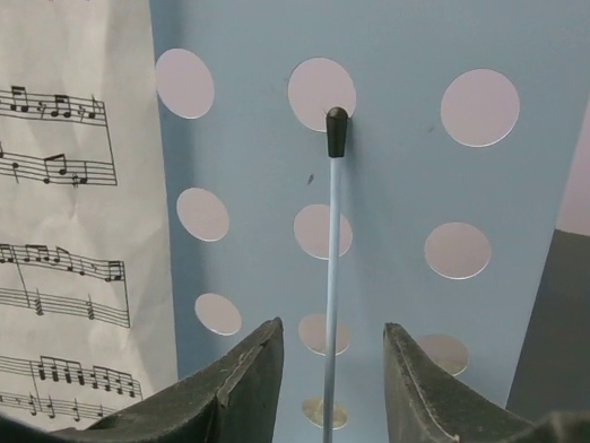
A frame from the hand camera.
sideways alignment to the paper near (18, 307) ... left 5 inches
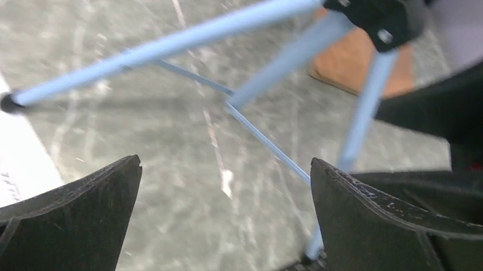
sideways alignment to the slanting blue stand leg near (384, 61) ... right 4 inches
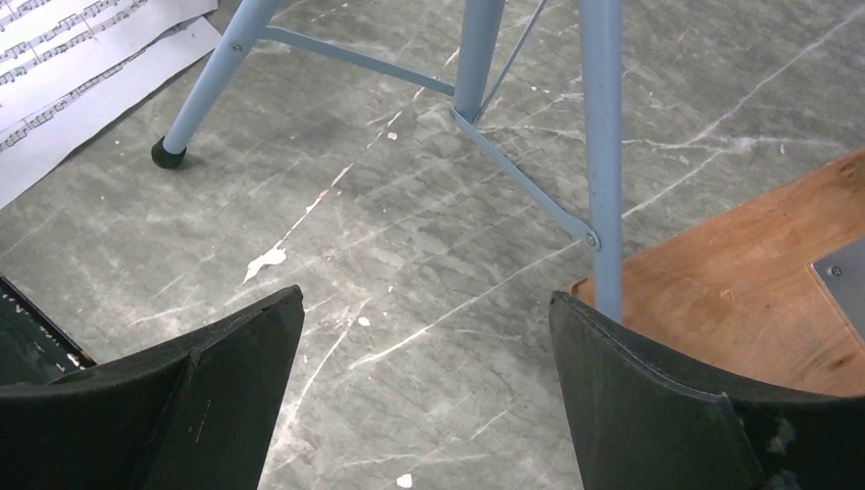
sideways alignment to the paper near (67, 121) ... left 11 inches
